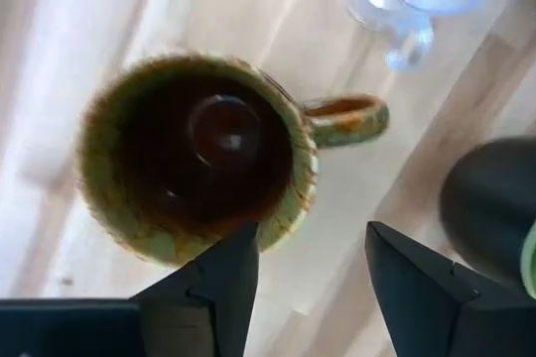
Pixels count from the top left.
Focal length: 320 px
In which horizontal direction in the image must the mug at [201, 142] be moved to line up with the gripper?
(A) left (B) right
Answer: (B) right
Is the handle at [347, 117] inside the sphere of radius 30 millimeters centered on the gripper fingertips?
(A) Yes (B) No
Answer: (B) No
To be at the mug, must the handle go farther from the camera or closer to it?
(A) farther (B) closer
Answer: (A) farther
